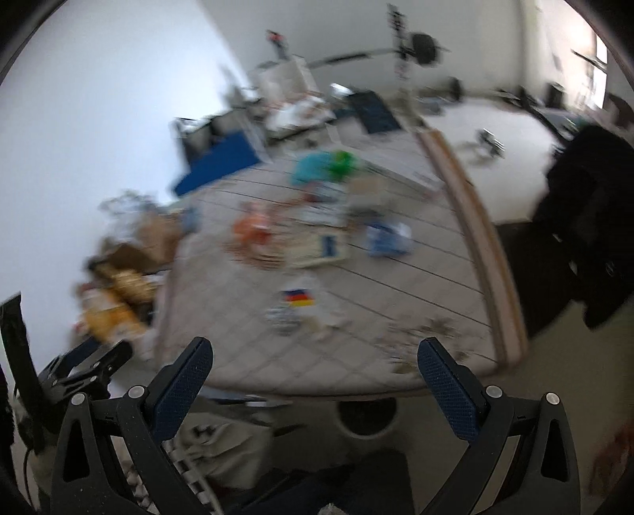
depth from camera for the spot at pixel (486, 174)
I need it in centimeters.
130.8 cm
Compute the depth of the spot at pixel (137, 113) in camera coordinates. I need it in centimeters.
77.9 cm
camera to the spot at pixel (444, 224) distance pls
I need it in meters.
0.458 m
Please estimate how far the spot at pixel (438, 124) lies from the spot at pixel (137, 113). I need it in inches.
86.3 in
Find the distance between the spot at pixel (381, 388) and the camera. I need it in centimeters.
37.0 cm
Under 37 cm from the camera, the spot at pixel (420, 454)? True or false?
false
